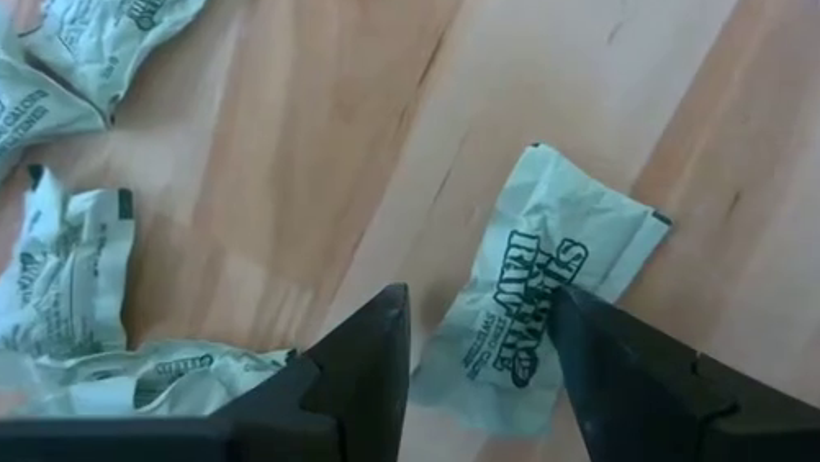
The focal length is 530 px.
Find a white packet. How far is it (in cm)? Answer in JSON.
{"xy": [570, 233], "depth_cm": 10.0}
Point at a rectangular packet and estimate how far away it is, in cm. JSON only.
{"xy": [53, 302], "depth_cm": 11.1}
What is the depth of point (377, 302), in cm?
9.6
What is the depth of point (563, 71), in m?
0.098
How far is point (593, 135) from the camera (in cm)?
10.0
